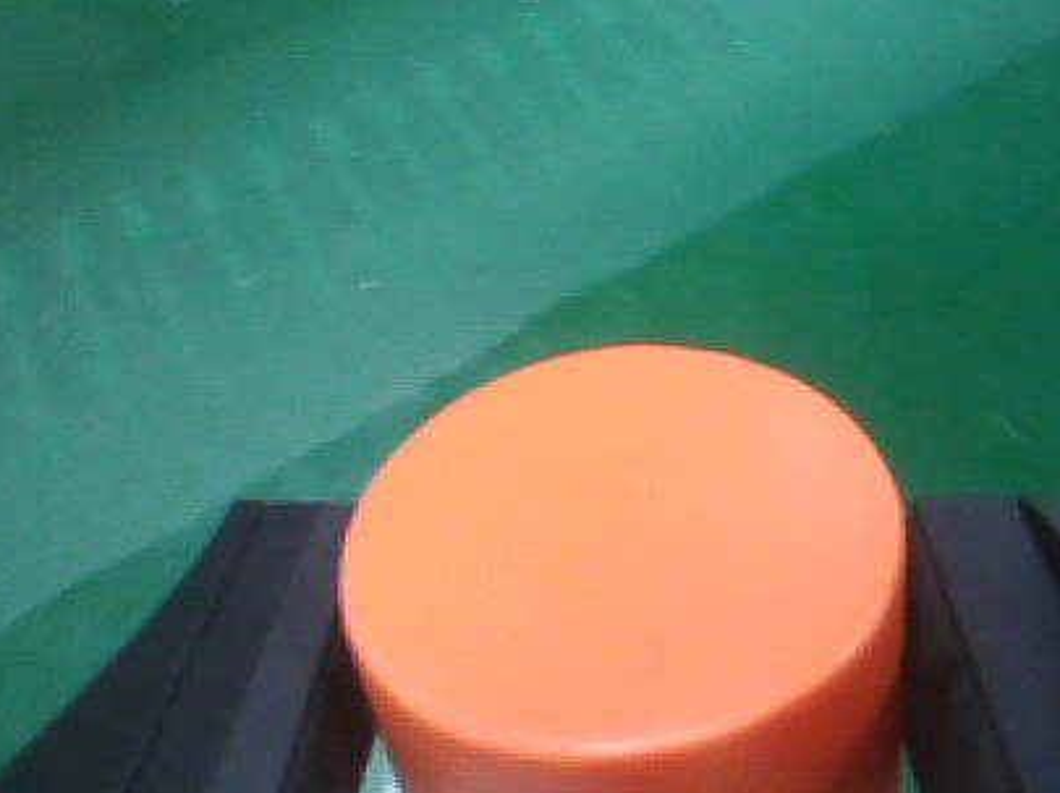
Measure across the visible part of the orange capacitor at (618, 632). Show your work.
Physical size ≈ 4.0 cm
Endpoints: (346, 632), (901, 632)
Apparent size = 901 − 346 = 555 px
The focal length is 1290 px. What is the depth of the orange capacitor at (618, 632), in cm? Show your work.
Distance from the camera = focal length × physical size ÷ apparent size = 1290 × 4.0 ÷ 555 = 9.3 cm
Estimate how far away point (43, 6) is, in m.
0.43
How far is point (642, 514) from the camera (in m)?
0.10
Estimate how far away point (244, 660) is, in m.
0.09
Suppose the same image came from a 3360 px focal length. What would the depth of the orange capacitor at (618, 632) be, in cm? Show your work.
Distance from the camera = focal length × physical size ÷ apparent size = 3360 × 4.0 ÷ 555 = 24.2 cm
